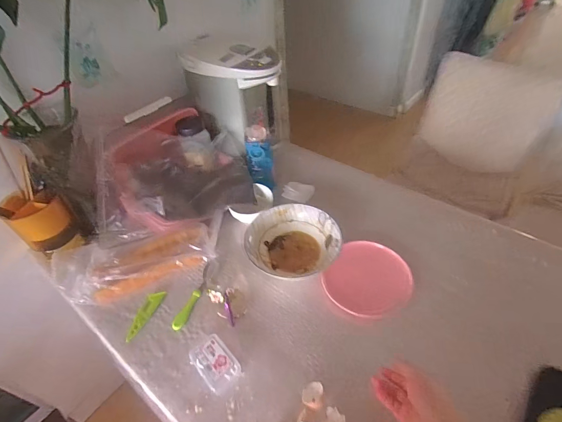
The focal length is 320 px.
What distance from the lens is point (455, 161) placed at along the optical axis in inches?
50.65

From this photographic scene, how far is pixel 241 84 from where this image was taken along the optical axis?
791 millimetres

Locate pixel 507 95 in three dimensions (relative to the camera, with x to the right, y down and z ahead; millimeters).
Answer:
(786, -402, 1125)

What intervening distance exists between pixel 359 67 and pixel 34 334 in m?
2.341

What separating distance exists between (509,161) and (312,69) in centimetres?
152.8

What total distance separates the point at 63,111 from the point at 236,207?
42.4cm

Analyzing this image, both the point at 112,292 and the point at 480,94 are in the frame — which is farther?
the point at 480,94

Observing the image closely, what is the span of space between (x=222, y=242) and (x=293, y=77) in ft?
6.054

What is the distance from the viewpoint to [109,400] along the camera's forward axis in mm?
1269

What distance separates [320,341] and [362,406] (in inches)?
4.77

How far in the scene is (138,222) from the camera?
2.714ft

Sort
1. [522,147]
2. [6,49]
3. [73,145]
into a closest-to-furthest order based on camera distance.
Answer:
[6,49] < [73,145] < [522,147]

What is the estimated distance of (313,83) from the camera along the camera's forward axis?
7.809 feet

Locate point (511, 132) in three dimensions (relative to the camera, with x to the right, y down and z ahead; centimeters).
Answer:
(81.6, -27.9, 115.0)

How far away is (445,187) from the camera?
1.348 meters

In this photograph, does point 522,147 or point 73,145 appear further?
point 522,147

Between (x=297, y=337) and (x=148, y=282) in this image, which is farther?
(x=148, y=282)

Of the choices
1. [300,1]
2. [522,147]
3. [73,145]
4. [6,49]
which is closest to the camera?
[6,49]

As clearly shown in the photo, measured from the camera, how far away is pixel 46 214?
2.406 feet

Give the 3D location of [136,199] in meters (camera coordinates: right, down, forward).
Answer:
(-0.364, -0.028, 0.816)

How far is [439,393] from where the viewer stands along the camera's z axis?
383 millimetres

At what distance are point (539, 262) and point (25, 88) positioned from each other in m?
1.120

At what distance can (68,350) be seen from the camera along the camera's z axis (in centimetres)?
114.0
